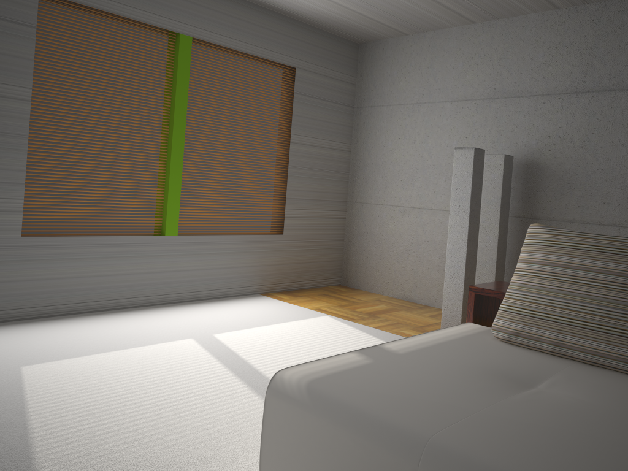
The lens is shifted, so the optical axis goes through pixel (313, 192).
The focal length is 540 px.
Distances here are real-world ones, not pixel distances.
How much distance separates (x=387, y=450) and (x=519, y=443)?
15.0 inches

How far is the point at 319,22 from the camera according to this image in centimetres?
629

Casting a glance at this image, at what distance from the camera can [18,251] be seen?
13.9 ft

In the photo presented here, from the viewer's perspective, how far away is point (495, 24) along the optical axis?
5721mm

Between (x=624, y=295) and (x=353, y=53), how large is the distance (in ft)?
16.8

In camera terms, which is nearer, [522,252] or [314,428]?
[314,428]

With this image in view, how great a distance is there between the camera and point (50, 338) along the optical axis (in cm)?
390

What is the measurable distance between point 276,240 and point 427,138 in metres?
2.09

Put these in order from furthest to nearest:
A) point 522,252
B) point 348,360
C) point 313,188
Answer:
point 313,188 > point 522,252 > point 348,360

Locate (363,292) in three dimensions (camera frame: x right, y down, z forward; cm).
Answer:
(60, 123, 662)

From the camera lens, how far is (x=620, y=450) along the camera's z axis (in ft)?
5.18

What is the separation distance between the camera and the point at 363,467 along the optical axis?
5.52ft

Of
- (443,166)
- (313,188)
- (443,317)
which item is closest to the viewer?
(443,317)

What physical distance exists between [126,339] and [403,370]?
8.45 feet

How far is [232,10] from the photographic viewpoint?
5.57m

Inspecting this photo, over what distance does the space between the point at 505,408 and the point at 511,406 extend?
0.03 metres

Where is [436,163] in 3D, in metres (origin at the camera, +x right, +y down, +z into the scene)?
(1.39, -0.32, 6.14)

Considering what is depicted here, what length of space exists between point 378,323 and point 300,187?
6.56 ft

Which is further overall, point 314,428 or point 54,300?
point 54,300

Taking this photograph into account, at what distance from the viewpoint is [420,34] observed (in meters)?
6.38

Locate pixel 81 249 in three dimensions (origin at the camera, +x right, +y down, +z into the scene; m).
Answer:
(-1.98, 0.49, 4.60)

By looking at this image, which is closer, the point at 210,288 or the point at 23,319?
the point at 23,319

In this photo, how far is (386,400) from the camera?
5.99ft
